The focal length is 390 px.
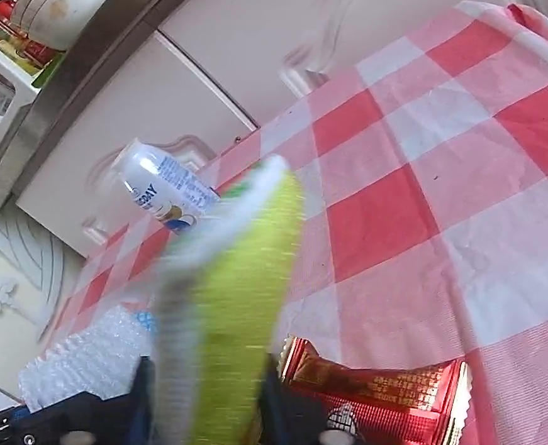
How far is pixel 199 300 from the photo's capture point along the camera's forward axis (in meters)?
0.088

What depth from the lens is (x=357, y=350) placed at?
0.481ft

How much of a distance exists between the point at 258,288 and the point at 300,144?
21.9 cm

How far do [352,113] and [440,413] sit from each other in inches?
8.83

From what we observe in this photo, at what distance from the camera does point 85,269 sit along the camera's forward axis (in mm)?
509

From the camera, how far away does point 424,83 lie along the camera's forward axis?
0.779 ft

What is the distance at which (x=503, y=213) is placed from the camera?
0.459ft

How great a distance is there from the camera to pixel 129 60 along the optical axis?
377mm

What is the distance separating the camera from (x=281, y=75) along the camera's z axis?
0.381 m

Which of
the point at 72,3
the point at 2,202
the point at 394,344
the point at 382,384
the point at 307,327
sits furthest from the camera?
the point at 2,202

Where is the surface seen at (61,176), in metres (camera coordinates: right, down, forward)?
(-0.303, -0.075, 0.497)

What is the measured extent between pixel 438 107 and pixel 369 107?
0.210 ft

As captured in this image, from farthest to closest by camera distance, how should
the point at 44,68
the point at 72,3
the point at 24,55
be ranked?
the point at 24,55
the point at 44,68
the point at 72,3

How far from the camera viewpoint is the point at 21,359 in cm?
52.5

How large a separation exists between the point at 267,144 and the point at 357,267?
0.633 ft

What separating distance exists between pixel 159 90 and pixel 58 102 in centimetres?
12.6

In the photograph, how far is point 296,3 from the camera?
32.7 centimetres

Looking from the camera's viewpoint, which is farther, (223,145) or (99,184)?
(99,184)

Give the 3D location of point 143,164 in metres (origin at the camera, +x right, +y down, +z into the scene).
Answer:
(-0.083, -0.039, 0.239)

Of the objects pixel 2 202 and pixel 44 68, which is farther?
pixel 2 202

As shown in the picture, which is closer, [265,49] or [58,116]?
[265,49]

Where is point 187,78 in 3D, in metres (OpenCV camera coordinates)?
(-0.088, -0.158, 0.390)

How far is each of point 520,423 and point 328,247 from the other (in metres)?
0.131
